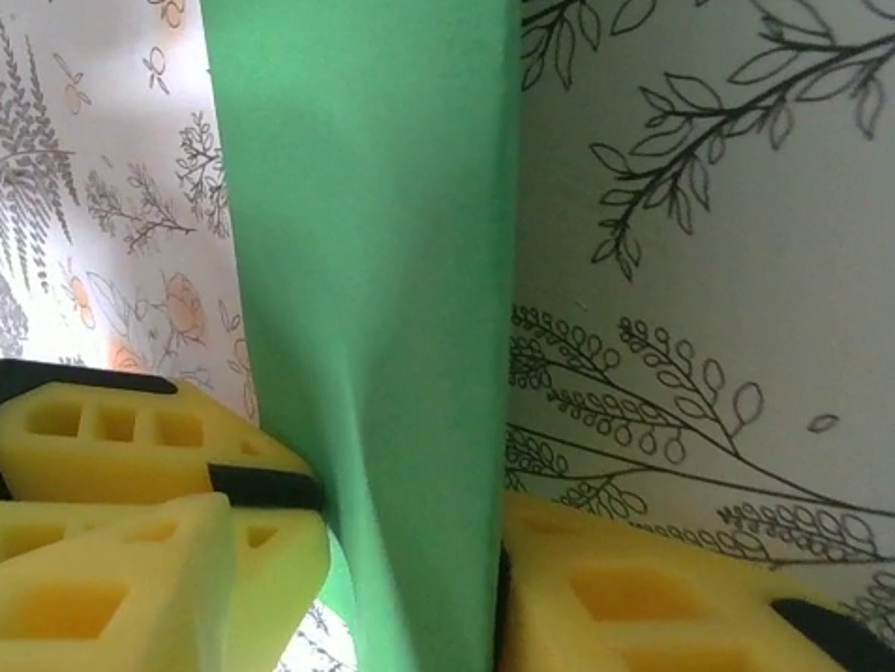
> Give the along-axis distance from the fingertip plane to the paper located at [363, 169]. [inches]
Roughly 0.6 in
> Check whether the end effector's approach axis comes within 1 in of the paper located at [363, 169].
Nope
